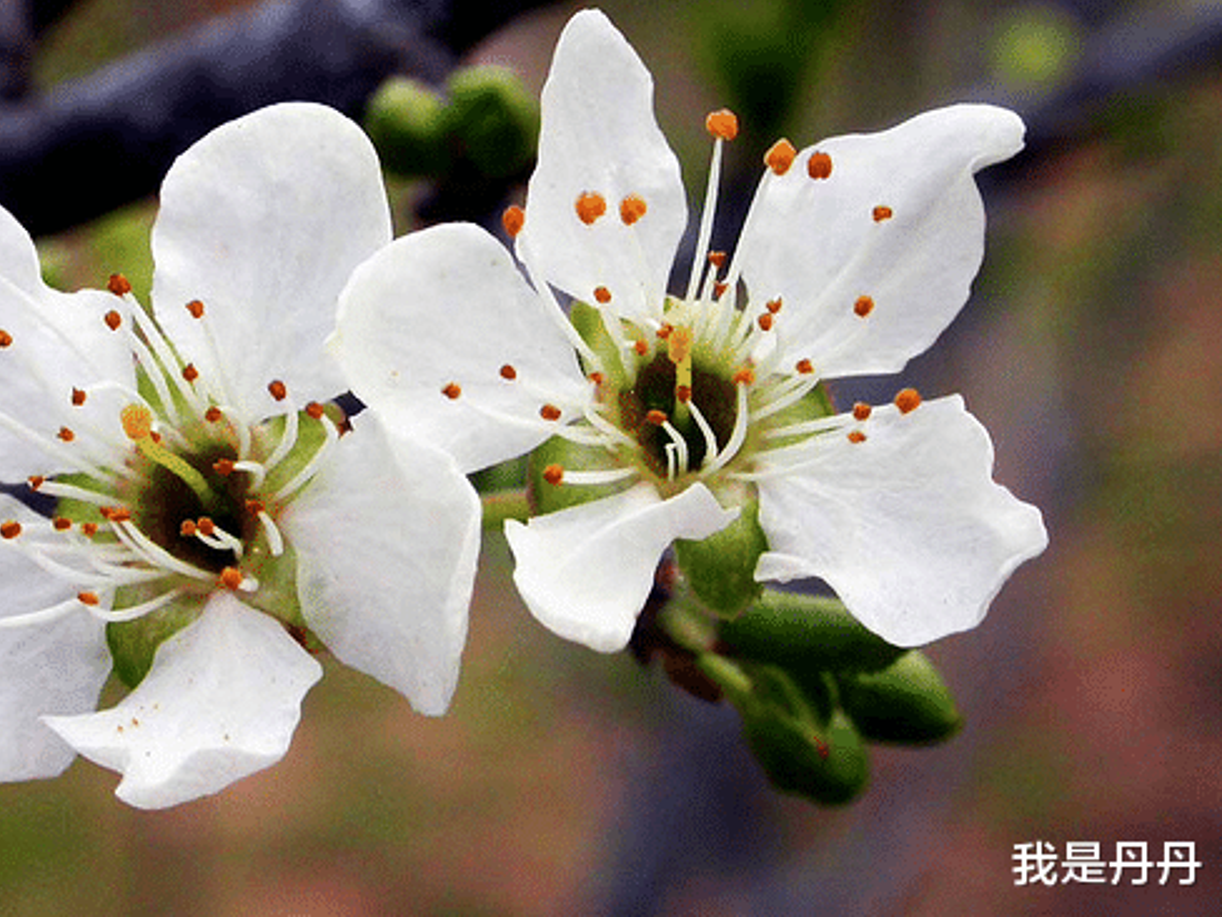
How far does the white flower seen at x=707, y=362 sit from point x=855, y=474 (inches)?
0.3 in
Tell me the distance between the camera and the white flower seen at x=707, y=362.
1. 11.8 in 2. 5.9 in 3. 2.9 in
3.
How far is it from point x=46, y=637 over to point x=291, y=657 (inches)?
0.3 in
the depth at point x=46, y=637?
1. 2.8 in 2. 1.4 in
1.
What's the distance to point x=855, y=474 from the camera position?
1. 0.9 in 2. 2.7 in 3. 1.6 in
2.
